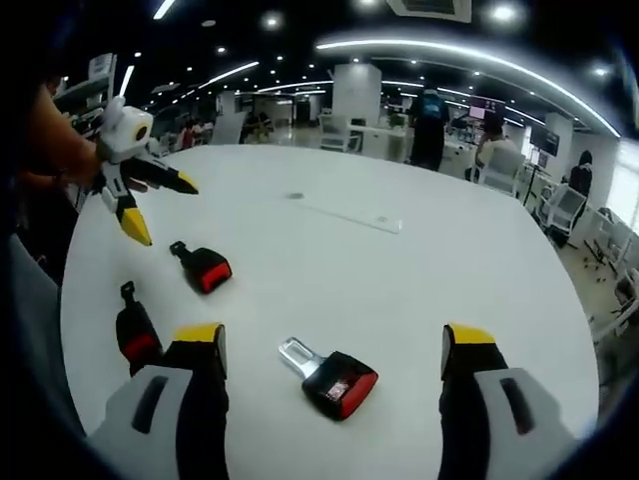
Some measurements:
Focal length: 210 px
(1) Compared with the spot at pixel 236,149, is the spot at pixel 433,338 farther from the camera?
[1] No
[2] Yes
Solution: 1
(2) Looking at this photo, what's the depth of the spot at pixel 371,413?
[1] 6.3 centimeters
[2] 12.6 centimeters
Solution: 2
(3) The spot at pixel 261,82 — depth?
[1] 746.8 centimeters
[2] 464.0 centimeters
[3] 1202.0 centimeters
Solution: 2
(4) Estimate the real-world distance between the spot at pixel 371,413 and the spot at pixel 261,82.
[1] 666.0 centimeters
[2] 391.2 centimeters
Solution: 1
